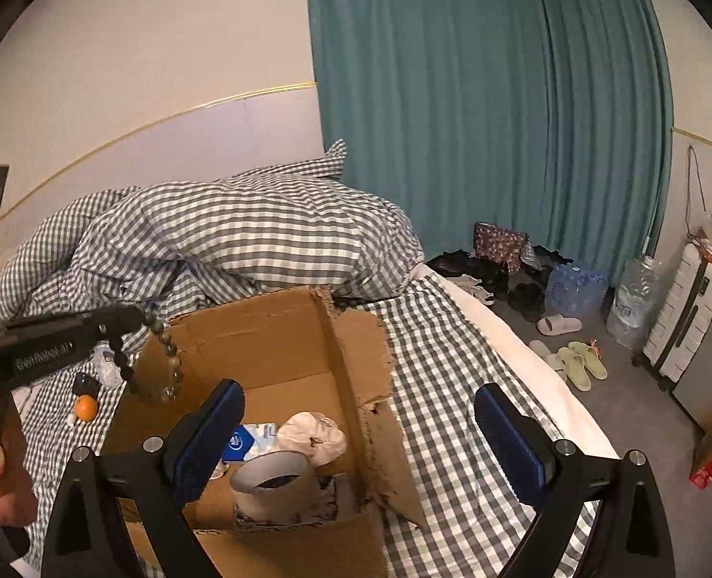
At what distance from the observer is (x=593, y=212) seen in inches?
56.82

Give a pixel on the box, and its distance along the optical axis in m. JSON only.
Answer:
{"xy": [284, 328], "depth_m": 0.386}

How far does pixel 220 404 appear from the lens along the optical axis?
0.090 metres

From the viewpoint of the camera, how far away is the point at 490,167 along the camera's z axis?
1628 millimetres

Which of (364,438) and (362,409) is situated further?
(362,409)

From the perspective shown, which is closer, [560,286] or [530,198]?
[560,286]

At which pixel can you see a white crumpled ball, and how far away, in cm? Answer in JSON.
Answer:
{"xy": [313, 433], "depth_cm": 30.4}

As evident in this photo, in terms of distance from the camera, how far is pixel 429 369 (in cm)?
40.2

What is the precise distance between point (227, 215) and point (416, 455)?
1.289ft

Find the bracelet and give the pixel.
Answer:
[157, 362]

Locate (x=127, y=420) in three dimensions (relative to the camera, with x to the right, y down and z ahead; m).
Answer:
(-0.241, 0.134, 0.218)

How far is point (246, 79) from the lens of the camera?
1.016 metres

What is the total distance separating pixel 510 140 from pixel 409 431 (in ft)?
6.182

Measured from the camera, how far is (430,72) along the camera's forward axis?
1.242 m

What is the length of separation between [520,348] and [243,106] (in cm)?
136.8

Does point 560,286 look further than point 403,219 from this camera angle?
Yes

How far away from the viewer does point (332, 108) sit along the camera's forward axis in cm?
122.8

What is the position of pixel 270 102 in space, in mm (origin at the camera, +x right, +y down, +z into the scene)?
(-385, -840, 1105)

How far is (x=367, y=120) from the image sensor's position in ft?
4.284

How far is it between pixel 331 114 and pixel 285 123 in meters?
0.227

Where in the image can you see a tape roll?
[274,481]
